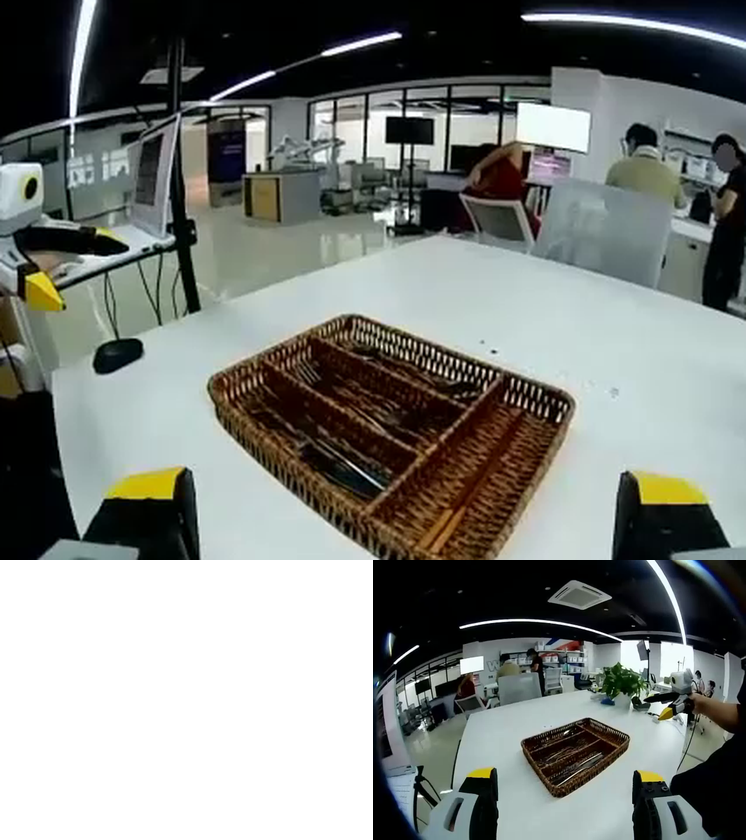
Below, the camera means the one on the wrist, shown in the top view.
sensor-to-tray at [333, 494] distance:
25.3cm
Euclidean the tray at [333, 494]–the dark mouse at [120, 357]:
45.9cm
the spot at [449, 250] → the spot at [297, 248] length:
335.7cm
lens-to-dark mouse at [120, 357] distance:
49.7cm
